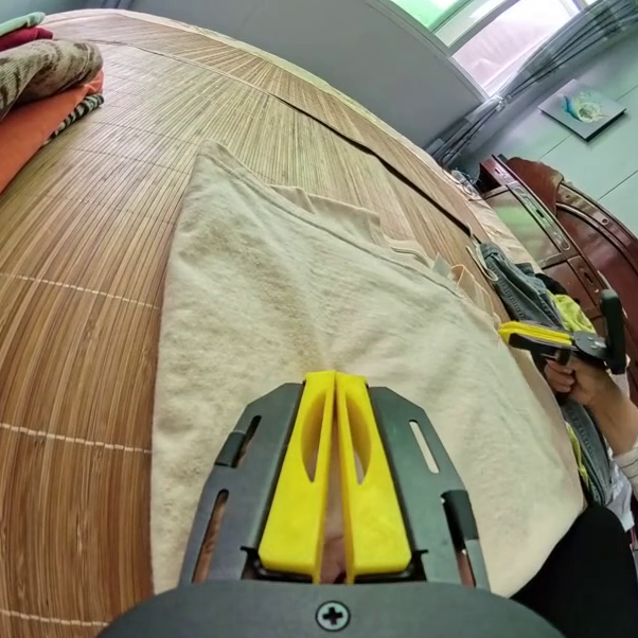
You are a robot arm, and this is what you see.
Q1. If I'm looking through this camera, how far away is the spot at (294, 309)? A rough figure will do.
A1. Estimated at 0.20 m.

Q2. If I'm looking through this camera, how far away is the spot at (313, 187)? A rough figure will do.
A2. Estimated at 0.38 m.

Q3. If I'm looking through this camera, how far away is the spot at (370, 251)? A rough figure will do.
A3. Estimated at 0.34 m.

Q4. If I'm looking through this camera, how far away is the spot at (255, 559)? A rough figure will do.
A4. Estimated at 0.05 m.

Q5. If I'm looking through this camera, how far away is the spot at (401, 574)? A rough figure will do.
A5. Estimated at 0.05 m.

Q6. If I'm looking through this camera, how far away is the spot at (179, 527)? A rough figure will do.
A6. Estimated at 0.08 m.

